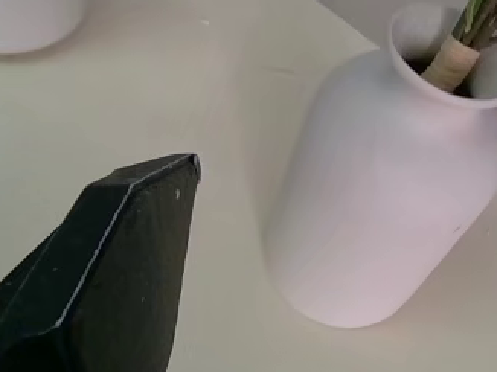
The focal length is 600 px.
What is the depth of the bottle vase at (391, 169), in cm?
21.8
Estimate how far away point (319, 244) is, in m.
0.236
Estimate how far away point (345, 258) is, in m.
0.232
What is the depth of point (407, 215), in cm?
20.9
